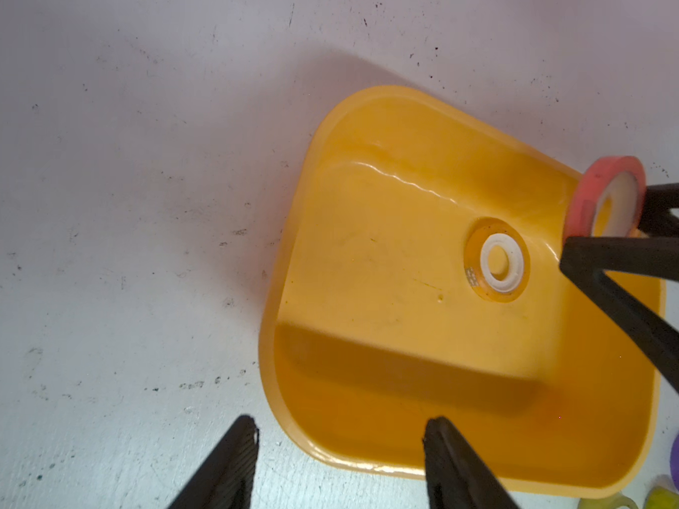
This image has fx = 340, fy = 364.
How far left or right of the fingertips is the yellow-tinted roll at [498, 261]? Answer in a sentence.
It comes to 4.7 inches to the right.
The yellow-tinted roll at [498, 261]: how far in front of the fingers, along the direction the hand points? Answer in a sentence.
It's 6.1 inches.
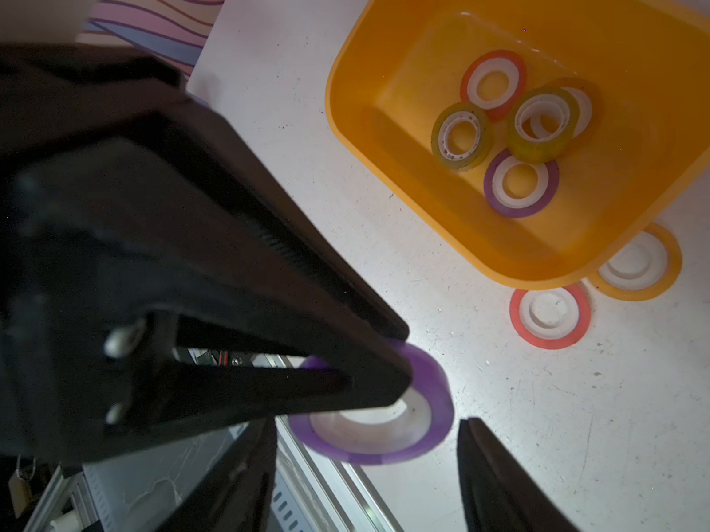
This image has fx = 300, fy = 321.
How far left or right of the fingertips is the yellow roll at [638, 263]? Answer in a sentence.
It comes to 7.4 inches to the right.
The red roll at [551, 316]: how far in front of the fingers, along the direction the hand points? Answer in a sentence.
It's 5.2 inches.
